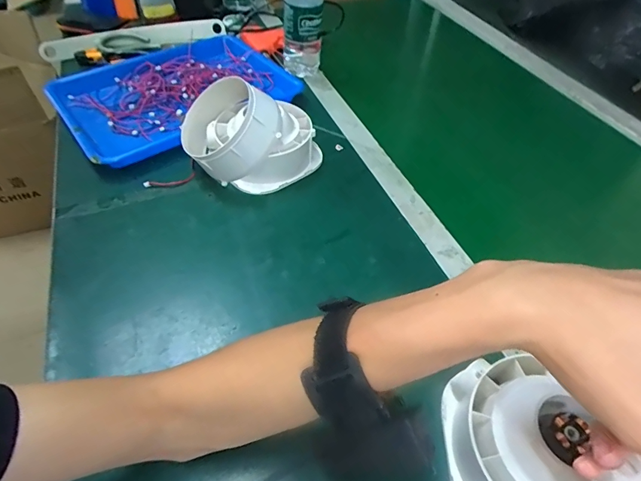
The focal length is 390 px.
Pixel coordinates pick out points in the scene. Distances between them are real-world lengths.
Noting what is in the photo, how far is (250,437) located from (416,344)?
0.141 meters

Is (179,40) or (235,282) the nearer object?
(235,282)

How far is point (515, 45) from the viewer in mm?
827

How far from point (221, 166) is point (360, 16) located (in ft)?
2.622

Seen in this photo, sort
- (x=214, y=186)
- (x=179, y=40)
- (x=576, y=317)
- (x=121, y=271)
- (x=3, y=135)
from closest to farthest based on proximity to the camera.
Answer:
(x=576, y=317) → (x=121, y=271) → (x=214, y=186) → (x=179, y=40) → (x=3, y=135)

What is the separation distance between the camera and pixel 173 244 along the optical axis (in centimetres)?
45.0

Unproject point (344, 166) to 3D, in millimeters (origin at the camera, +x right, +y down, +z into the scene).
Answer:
(34, -105, 559)

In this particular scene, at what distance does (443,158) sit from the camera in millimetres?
1029

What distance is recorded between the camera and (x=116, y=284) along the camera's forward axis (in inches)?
16.22

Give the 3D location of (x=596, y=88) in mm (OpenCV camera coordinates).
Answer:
(512, -282, 733)

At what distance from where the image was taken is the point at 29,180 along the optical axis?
1200 mm

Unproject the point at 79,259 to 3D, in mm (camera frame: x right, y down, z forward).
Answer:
(-260, 21, 427)

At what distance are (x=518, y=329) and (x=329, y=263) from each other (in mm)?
272

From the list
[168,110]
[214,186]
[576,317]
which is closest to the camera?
[576,317]

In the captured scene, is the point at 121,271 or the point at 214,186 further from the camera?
the point at 214,186

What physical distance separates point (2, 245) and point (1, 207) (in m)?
0.145

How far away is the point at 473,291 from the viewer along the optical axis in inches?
7.89

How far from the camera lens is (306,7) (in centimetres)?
63.8

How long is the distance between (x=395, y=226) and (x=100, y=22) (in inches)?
28.69

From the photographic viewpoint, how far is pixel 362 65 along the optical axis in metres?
1.158

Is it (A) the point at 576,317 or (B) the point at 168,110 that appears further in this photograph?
(B) the point at 168,110

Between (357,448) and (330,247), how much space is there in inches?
8.59

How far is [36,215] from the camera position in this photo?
1323 mm
